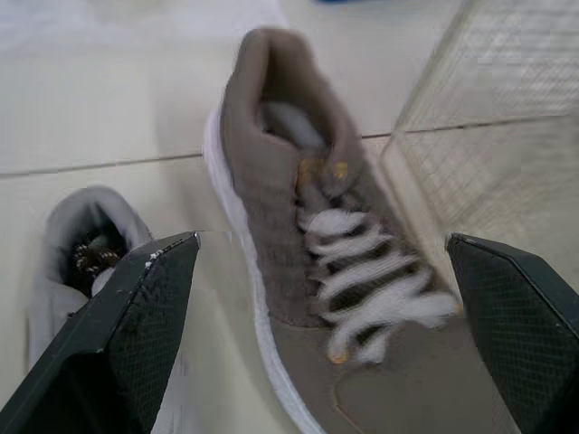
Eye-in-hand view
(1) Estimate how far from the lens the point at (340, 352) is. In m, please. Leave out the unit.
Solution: 0.150
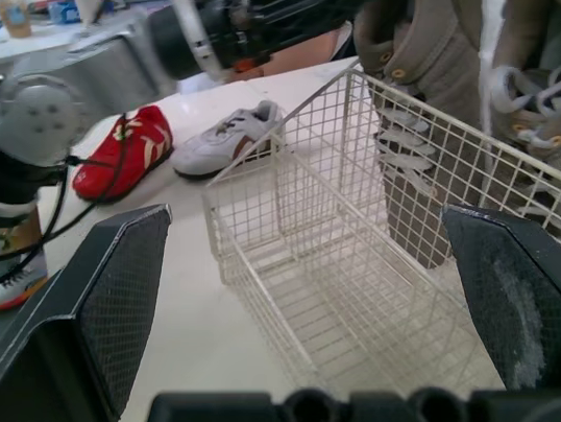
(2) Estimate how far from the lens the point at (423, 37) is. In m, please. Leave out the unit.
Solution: 0.235
